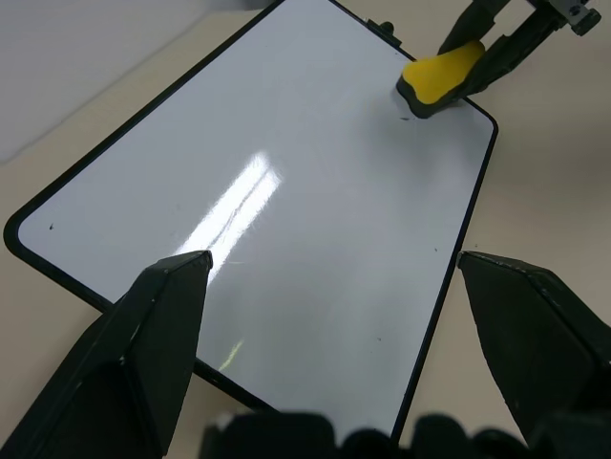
**Question:** Tell me how far it is between the spot at pixel x=259, y=129 and the spot at pixel x=376, y=387. Give it in cm. Round it.
**Answer:** 14

**Question:** Straight-line distance, the spot at pixel x=418, y=255 to the spot at pixel x=469, y=107, in cm? Round it.
**Answer:** 15

**Question:** depth from camera for the spot at pixel x=418, y=255
Give it in cm. Round it.
**Answer:** 21

**Question:** Which of the spot at pixel x=259, y=129 or the spot at pixel x=187, y=218 is the shorter distance from the camera?
**Answer:** spot at pixel x=187, y=218

**Question:** camera to the spot at pixel x=376, y=387 distance pls
Give it in cm. Round it.
**Answer:** 17

**Question:** Checking: how far is the spot at pixel x=469, y=107 from my camera right now, in cm? Round it.
**Answer:** 29

**Question:** How much is the distance from the spot at pixel x=187, y=218 to the spot at pixel x=255, y=264, in cm? Round it.
**Answer:** 4

**Question:** What's the range from the camera to the spot at pixel x=365, y=363, in cm? Round it.
**Answer:** 18

